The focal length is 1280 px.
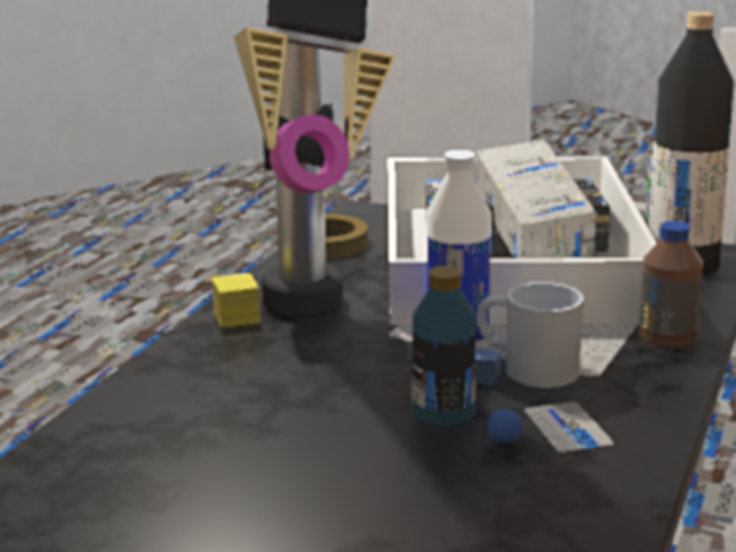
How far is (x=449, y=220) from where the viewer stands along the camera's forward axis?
4.240 ft

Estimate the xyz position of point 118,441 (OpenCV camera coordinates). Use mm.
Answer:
(-230, 152, 1183)

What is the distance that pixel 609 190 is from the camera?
5.583ft

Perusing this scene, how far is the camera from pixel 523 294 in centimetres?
131.3

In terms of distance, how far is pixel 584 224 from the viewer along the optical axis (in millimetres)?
1487

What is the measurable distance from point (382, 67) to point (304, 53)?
0.435 m

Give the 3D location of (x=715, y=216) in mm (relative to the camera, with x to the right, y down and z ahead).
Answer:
(415, -72, 1529)

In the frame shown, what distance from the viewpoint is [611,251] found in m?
1.624

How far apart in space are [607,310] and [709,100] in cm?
27.8

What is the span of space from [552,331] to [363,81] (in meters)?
0.414

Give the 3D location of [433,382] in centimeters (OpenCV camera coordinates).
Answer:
(6.1, 9.8, 119.2)

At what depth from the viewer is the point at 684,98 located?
1474mm

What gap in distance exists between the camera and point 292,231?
4.680 ft

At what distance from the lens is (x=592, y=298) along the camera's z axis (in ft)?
4.622

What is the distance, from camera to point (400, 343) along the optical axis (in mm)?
1378
